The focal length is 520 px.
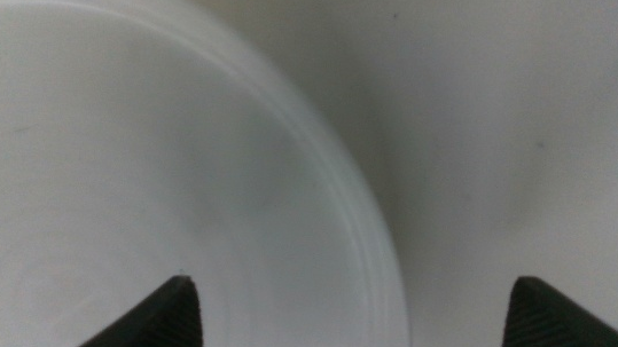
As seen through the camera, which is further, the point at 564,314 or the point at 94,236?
the point at 94,236

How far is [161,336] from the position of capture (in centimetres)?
9.7

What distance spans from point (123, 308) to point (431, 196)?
0.096 meters

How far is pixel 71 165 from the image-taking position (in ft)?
0.480

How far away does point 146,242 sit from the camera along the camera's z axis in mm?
149

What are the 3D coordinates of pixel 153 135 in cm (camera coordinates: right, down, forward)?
(-4.3, -1.0, 14.2)

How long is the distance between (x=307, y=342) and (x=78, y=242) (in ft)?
0.238

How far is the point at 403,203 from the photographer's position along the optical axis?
140mm

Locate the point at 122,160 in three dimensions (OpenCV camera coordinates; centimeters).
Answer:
(-5.2, -0.3, 14.5)

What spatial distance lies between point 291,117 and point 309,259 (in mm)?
40

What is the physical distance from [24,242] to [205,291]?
55 millimetres

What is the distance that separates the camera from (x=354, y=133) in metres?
0.137

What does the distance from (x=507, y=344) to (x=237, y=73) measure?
0.093 metres

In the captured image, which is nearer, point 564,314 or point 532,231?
point 564,314

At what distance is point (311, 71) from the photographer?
135 millimetres

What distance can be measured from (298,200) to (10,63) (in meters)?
0.086

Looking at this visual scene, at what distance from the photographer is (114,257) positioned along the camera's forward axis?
0.151 meters

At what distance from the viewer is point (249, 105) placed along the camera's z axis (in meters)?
0.138

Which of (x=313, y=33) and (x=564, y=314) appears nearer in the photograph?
(x=564, y=314)

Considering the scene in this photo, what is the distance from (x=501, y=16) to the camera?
12.9 centimetres

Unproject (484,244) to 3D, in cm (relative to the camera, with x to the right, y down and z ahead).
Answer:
(4.8, 1.9, 14.0)
